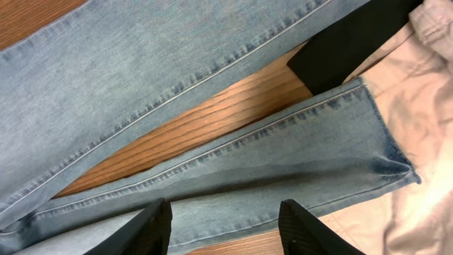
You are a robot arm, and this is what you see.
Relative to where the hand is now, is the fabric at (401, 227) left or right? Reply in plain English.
Measured against the claw, the fabric at (401, 227) lies right.
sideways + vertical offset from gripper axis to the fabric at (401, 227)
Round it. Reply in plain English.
To line the gripper up with the fabric at (401, 227) in its own frame, it should move 21 cm right and 15 cm down.
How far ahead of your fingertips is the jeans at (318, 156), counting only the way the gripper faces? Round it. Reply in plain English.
The forward offset of the jeans at (318, 156) from the gripper's fingertips along the gripper's pointing direction is 16 cm.
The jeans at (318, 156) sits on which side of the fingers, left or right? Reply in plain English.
Horizontally, the jeans at (318, 156) is offset from the gripper to the right.
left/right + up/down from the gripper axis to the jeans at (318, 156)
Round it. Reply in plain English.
Aligning the claw with the jeans at (318, 156) in the gripper's own frame takes 11 cm right and 7 cm down.
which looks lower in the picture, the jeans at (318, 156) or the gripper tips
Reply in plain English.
In the picture, the gripper tips appear lower than the jeans at (318, 156).
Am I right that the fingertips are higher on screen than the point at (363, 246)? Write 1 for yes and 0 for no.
1.
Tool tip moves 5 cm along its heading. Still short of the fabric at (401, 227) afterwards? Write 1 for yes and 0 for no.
1
